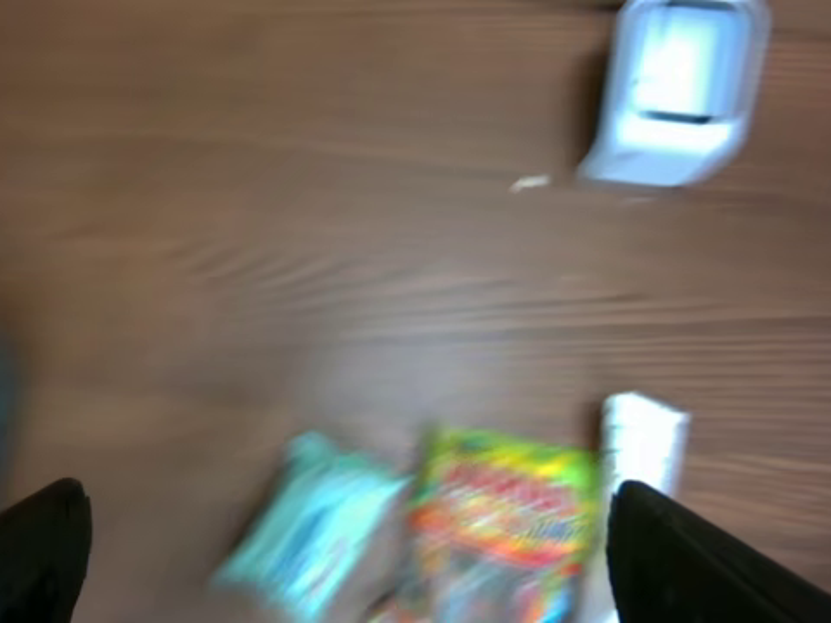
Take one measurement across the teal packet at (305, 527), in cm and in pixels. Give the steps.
Physical span ≈ 7.0 cm
Opposite edges: (270, 507), (359, 557)
Span in pixels = sqrt((359 - 270)^2 + (557 - 507)^2) = 102 px
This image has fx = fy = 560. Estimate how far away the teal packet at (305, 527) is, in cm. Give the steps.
Depth = focal length * physical span / span in pixels = 560 * 7.0 / 102 = 38.4 cm
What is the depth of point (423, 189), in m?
0.459
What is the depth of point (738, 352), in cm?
44.7
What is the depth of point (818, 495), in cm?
43.0
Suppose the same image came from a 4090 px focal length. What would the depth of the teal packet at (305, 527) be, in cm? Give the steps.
Depth = focal length * physical span / span in pixels = 4090 * 7.0 / 102 = 280.7 cm
